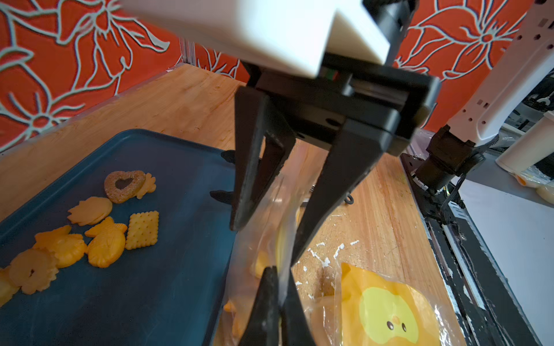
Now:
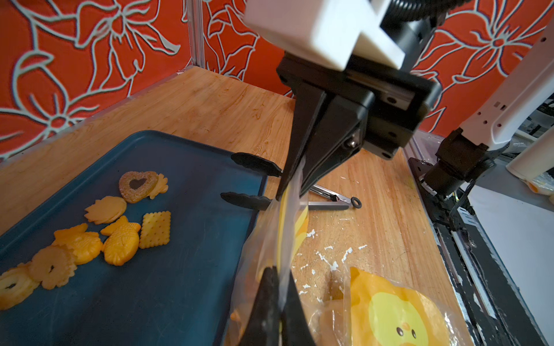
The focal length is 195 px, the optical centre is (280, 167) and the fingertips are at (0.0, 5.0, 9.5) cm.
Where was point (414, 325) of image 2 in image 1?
[405, 319]
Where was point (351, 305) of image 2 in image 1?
[342, 300]
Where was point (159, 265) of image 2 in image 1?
[146, 266]
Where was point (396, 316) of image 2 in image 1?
[386, 310]
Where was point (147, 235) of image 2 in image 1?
[133, 236]
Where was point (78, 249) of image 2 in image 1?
[59, 252]
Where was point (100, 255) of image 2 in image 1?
[84, 257]
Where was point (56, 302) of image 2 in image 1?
[37, 307]
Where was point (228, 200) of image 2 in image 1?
[218, 198]
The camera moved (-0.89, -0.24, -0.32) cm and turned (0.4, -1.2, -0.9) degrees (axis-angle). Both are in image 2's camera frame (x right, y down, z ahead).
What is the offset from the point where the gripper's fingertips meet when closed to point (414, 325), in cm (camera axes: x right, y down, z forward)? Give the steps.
Same point in image 1: (405, 319)
Lens distortion: small
With the camera's turn undone = (405, 319) rotated by (-0.4, 1.2, 0.9) degrees = (409, 325)
Parallax in x = 409 - 414 = -5 px, too small to triangulate
Depth by eye ≈ 21.8 cm
Right of the camera ≈ 15.1 cm
Down from the camera ≈ 16.8 cm
From the fingertips = (right, down, depth) - fingertips = (15.1, 16.8, 21.8) - (0.0, 5.0, 9.5) = (15.1, 11.8, 12.3) cm
Would closing now pinch that exact spot? no
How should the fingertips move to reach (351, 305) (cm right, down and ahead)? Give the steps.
Same point in image 1: (342, 300)
Lens distortion: small
With the camera's turn undone = (342, 300) rotated by (-0.4, 1.2, 0.9) degrees = (345, 304)
Parallax in x = 345 - 351 = -6 px, too small to triangulate
Depth by eye ≈ 22.5 cm
Right of the camera ≈ 8.2 cm
Down from the camera ≈ 15.0 cm
From the fingertips = (right, down, depth) - fingertips = (8.2, 15.0, 22.5) - (0.0, 5.0, 9.5) = (8.2, 10.0, 13.0) cm
Would closing now pinch that exact spot? no
